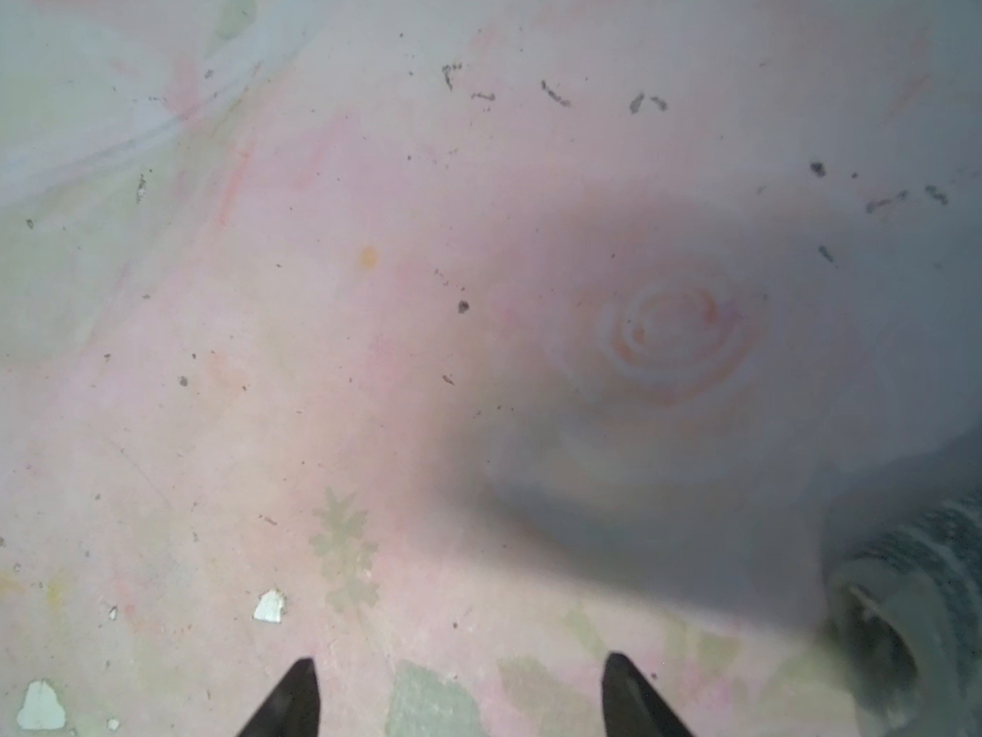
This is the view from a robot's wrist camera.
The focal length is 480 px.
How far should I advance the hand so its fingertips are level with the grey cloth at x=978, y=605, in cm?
1.2 cm

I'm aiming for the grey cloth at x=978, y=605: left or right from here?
right

